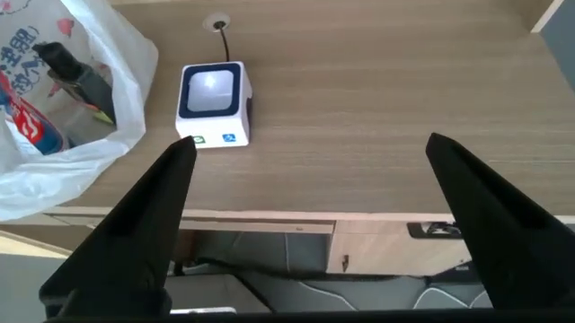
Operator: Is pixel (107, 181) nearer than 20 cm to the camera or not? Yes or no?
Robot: no
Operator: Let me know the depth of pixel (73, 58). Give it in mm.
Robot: 394 mm
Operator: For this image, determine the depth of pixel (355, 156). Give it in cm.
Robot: 41.4 cm
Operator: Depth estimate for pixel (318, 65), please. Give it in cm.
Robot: 51.0 cm
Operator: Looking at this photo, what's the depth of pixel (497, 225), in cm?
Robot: 8.1 cm
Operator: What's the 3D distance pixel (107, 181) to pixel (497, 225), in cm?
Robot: 46.7 cm
